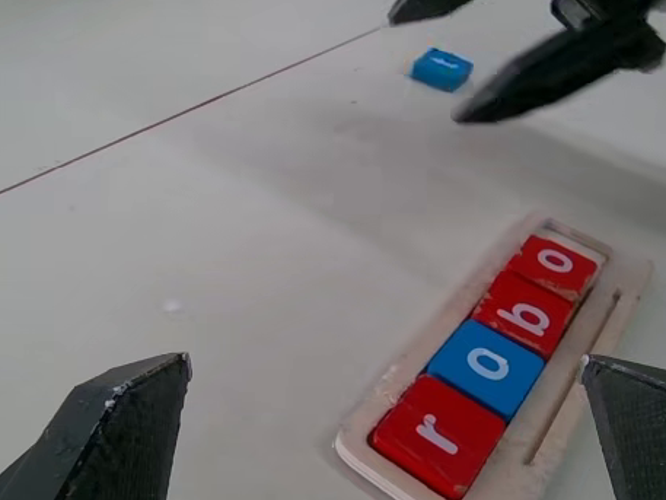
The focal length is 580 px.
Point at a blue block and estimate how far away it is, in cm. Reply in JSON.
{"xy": [443, 69], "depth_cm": 34.9}
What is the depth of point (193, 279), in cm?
21.6
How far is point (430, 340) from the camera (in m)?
0.205
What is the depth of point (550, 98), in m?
0.244
